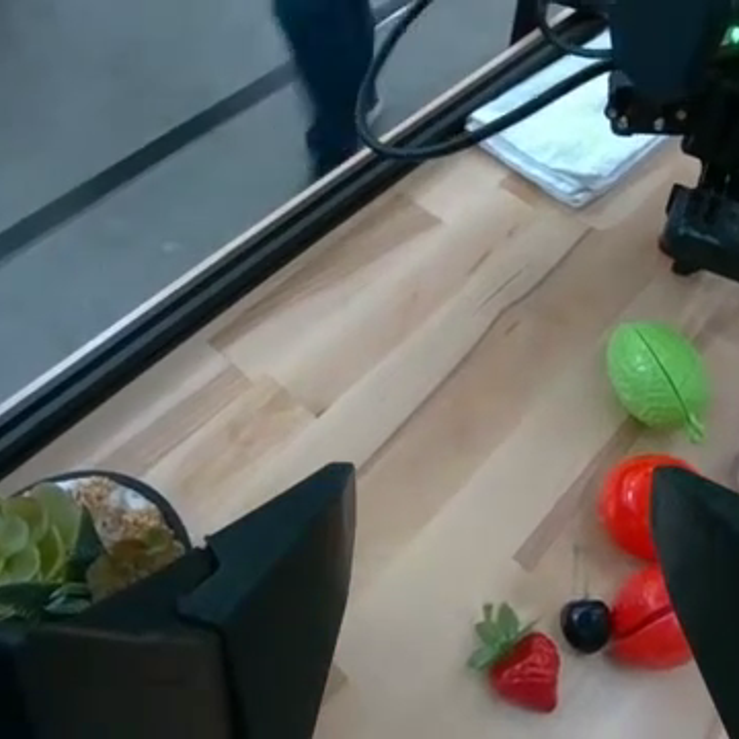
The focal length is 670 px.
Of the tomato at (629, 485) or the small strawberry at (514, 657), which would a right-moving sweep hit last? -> the tomato
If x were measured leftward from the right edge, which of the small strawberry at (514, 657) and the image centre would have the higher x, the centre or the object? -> the centre
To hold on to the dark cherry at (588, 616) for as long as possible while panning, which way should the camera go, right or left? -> right
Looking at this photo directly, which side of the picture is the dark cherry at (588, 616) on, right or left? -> right
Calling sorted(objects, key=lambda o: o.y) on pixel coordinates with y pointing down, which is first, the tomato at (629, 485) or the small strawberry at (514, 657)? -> the tomato
